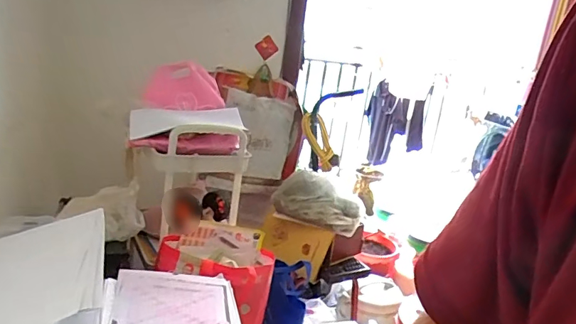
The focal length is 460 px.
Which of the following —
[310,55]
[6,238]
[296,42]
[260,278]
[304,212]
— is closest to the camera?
[6,238]

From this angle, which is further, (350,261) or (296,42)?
(296,42)

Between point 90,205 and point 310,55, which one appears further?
point 310,55

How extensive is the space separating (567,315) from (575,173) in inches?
2.66

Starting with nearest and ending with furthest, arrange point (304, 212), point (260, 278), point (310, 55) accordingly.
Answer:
1. point (260, 278)
2. point (304, 212)
3. point (310, 55)

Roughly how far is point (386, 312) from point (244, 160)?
40.17 inches

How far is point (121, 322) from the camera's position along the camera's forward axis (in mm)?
773

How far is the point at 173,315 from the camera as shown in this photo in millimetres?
825

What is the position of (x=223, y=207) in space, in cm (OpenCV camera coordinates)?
(-18.9, 13.3, 133.9)

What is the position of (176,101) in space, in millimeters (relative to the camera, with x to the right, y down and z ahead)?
(-321, -175, 1309)

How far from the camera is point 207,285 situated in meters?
0.915

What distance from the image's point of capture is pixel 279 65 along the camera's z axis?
1.751m

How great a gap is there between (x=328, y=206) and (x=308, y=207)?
0.217 ft

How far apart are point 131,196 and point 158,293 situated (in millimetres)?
320

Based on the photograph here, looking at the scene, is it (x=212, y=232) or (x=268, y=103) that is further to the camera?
(x=268, y=103)

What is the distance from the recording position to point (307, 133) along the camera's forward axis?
1662 millimetres

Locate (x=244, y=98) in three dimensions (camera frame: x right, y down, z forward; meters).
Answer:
(-0.157, -0.229, 1.640)

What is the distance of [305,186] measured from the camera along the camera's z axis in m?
1.525

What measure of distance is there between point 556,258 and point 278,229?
1.433 m

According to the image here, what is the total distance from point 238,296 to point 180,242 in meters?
0.199

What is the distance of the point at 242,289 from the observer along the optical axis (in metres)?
1.065

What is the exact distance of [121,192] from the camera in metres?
1.125

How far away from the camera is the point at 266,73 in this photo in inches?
64.50
